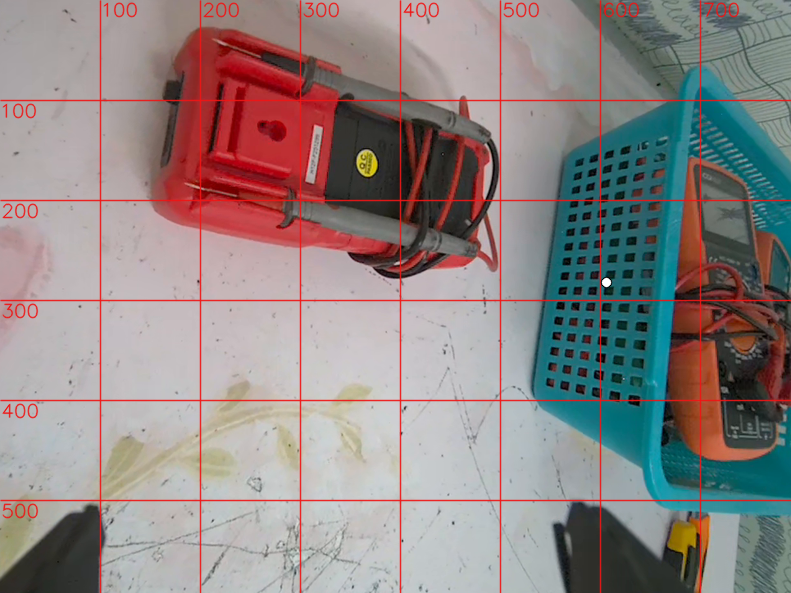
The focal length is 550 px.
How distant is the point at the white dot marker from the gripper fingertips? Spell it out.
Thirty-four centimetres.
